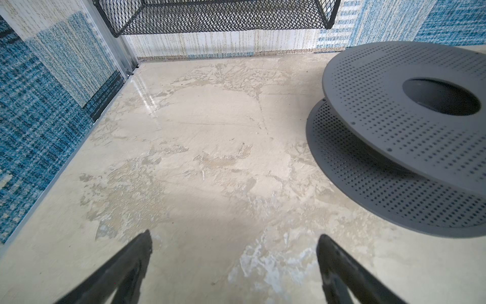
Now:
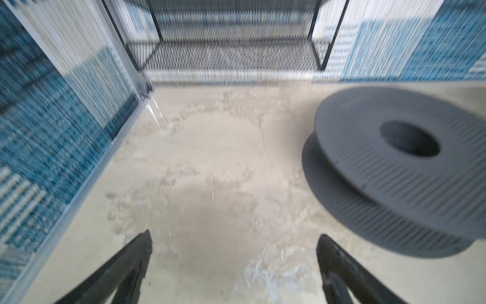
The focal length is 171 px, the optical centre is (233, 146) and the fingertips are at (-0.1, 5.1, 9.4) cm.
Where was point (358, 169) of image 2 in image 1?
[380, 131]
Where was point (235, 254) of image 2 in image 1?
[228, 240]
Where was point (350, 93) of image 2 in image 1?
[364, 50]
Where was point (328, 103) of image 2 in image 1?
[339, 61]
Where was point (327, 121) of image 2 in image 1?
[338, 81]
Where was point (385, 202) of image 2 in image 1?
[417, 167]
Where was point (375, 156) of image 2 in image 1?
[398, 116]
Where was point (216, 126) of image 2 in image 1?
[208, 100]
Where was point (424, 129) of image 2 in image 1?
[455, 85]
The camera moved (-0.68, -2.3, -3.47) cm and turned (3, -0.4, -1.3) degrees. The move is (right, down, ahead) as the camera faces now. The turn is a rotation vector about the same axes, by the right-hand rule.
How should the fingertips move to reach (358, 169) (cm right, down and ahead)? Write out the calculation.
Match in image 1: (380, 131)
Lens distortion: small, but non-square pixels can throw off triangulation
Depth ≈ 17.0 cm
Right of the camera ≈ 12.6 cm
Down from the camera ≈ 2.1 cm
Offset = (right, down, depth) − fingertips = (12.6, 2.1, 17.0) − (-0.1, 5.1, 9.4) = (12.7, -3.0, 7.6) cm
Is that point where the fingertips would close? no
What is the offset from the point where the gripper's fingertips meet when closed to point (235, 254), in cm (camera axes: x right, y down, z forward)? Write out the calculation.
Match in image 1: (228, 240)
Lens distortion: small
Without the rotation = (228, 240) rotated by (-3, 0.4, 1.3) degrees = (227, 252)
Disparity in x = 227 − 235 = -8 px, too small to triangulate
Depth ≈ 18.8 cm
Right of the camera ≈ 0.2 cm
Down from the camera ≈ 11.1 cm
Offset = (right, down, depth) − fingertips = (0.2, 11.1, 18.8) − (-0.1, 5.1, 9.4) = (0.3, 6.0, 9.4) cm
Is that point where the fingertips would close? no
